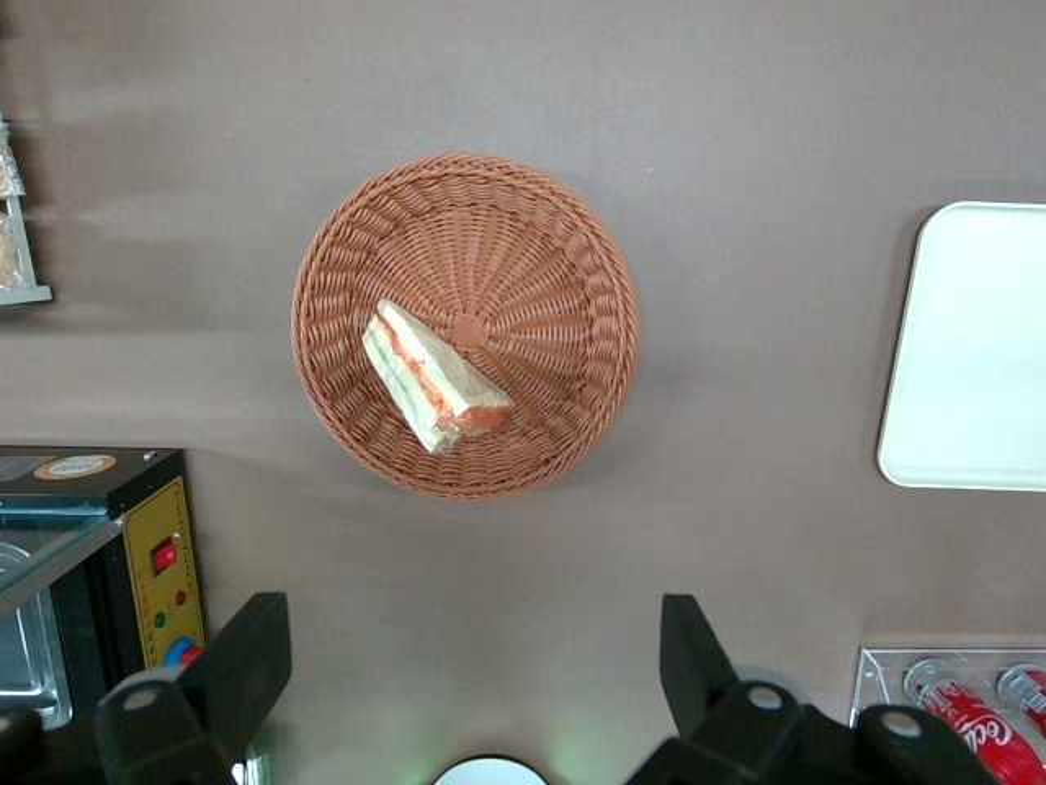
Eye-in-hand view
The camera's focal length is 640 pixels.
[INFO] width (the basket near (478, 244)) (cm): 29.1
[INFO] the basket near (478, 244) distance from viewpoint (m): 0.555
